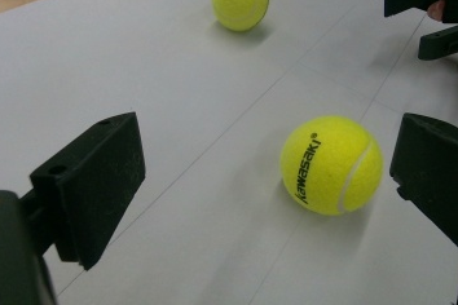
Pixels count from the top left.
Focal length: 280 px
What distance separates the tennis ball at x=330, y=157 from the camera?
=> 16.4 centimeters
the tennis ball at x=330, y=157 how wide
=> 6.3 centimeters
